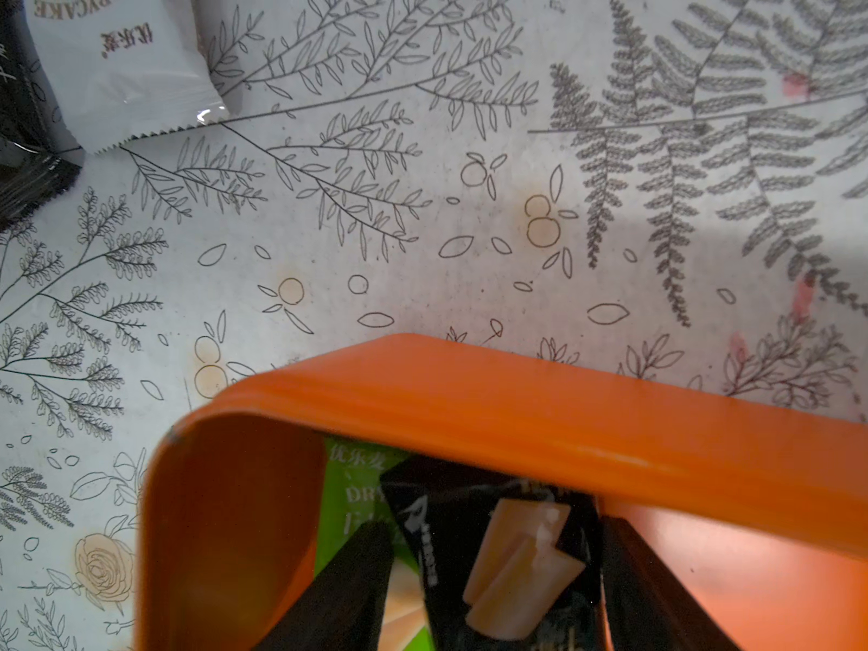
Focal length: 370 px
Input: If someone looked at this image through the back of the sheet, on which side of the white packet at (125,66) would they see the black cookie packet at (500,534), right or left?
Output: left
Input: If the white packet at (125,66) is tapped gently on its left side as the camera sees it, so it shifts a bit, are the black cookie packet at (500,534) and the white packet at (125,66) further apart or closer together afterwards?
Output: closer together
